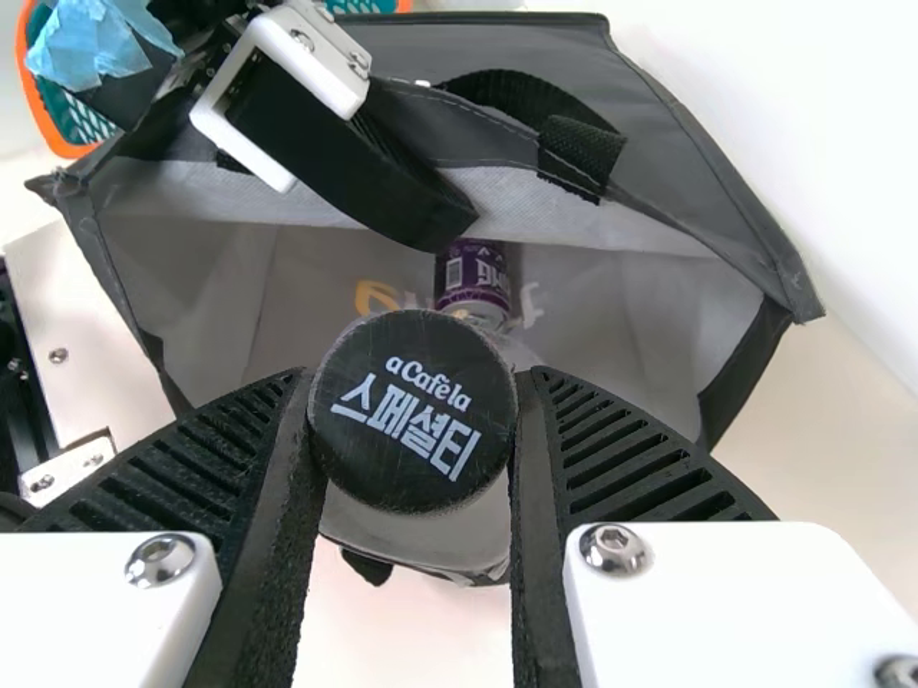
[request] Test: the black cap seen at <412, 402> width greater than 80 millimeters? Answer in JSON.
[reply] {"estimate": false}
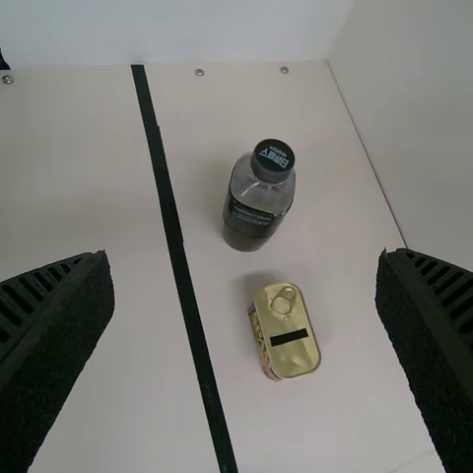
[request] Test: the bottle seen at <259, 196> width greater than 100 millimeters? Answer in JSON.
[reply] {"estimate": false}
